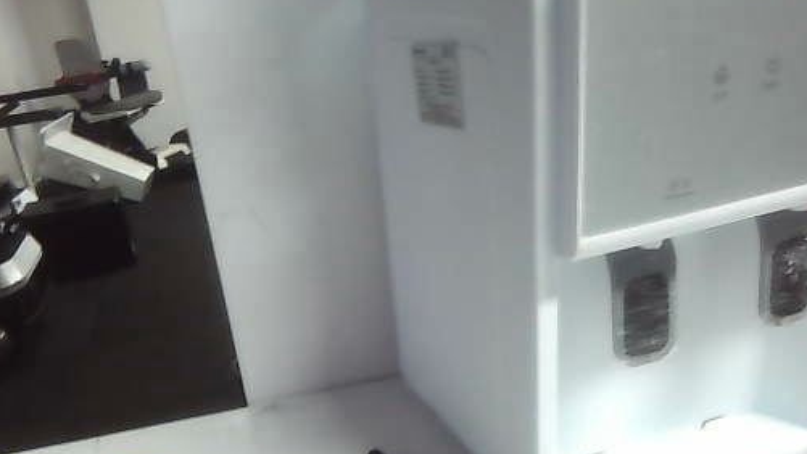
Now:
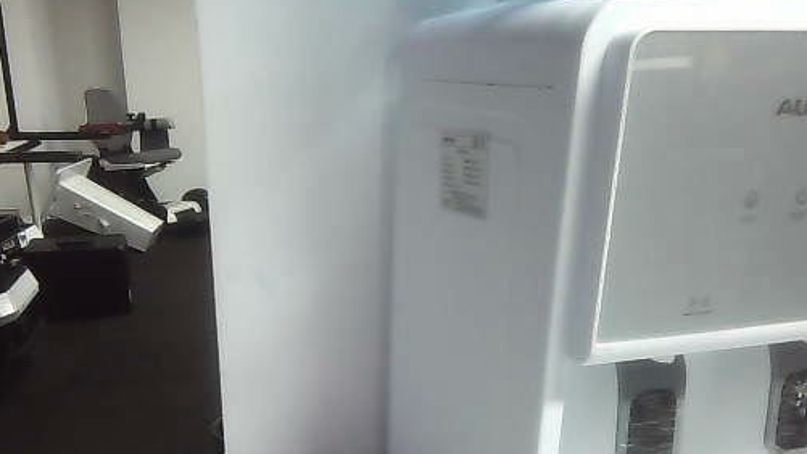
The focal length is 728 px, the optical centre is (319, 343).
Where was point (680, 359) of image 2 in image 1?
[667, 243]
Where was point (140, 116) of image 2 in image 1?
[115, 62]
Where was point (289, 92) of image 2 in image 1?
[256, 22]
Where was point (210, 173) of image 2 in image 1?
[188, 114]
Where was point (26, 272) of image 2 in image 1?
[27, 237]
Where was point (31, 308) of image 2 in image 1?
[38, 272]
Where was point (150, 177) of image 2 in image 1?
[134, 124]
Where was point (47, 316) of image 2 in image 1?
[55, 278]
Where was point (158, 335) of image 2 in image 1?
[166, 283]
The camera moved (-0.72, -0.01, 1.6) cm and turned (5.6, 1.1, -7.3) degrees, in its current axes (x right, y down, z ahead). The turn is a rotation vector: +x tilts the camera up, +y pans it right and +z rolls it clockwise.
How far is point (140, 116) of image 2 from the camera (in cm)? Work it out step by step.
Match in image 1: (115, 62)
Lens distortion: small
Corrected for the turn = (115, 62) rotated by (-5.6, -1.1, 7.3) degrees = (139, 116)
Disparity in x = 139 − 140 = -1 px, too small to triangulate
Depth ≈ 348.3 cm
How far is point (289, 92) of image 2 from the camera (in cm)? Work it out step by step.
Match in image 1: (256, 22)
Lens distortion: small
Corrected for the turn = (256, 22) rotated by (-5.6, -1.1, 7.3) degrees = (280, 97)
Disparity in x = 280 − 289 = -9 px, too small to triangulate
Depth ≈ 56.1 cm
